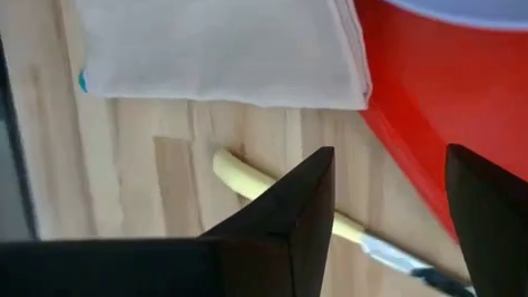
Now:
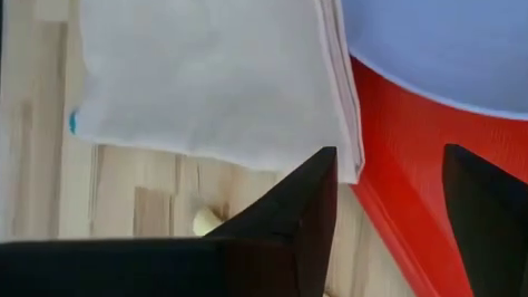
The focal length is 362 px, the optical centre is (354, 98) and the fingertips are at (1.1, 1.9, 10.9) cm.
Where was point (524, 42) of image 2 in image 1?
out of view
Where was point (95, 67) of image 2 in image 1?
[92, 23]
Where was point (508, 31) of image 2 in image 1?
out of view
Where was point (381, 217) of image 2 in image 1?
[393, 142]
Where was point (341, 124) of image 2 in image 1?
[345, 56]
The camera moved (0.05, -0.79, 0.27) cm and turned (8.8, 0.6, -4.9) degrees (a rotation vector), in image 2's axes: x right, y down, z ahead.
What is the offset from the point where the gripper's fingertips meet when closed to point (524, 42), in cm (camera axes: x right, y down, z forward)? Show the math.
Match in image 1: out of view, so can't triangulate
Estimated depth ≈ 16.0 cm
Right of the camera = (x - centre x) × depth / focal length = (524 - 354) × 16.0 / 362 = 7.5 cm
Down from the camera = (y - centre y) × depth / focal length = (42 - 98) × 16.0 / 362 = -2.5 cm
From the fingertips = (right, down, depth) - fingertips = (7.5, -2.5, 16.0) - (1.1, 1.9, 10.9) = (6.4, -4.4, 5.1) cm
Between the fingers? no
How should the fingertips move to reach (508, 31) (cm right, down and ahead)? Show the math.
Match in image 1: out of view, so can't triangulate
Estimated depth ≈ 16.4 cm
Right of the camera = (x - centre x) × depth / focal length = (508 - 354) × 16.4 / 362 = 7.0 cm
Down from the camera = (y - centre y) × depth / focal length = (31 - 98) × 16.4 / 362 = -3.0 cm
From the fingertips = (right, down, depth) - fingertips = (7.0, -3.0, 16.4) - (1.1, 1.9, 10.9) = (5.9, -4.9, 5.5) cm
Between the fingers? no
